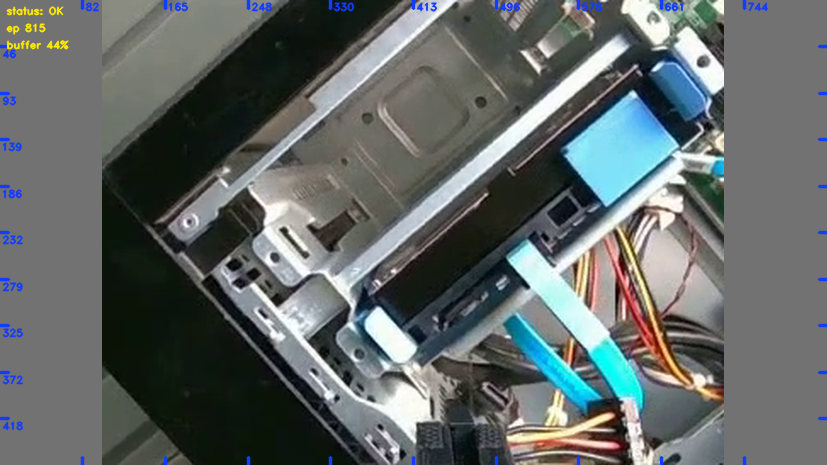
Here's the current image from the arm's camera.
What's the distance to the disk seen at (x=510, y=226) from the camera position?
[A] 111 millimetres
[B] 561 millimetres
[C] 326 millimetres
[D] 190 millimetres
D
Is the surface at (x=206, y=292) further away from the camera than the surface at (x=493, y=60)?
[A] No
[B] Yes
A
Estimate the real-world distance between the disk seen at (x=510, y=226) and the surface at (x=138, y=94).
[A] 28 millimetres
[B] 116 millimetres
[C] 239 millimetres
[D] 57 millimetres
C
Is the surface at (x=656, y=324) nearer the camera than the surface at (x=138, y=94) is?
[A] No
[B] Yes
B
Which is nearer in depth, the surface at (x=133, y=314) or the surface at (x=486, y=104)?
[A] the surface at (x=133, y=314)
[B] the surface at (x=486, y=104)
A
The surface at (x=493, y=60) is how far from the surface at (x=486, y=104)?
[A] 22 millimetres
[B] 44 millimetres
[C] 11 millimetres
A
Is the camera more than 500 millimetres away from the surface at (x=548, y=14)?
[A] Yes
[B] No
B
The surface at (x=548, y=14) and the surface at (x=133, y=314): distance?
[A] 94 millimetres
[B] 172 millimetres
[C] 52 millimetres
B
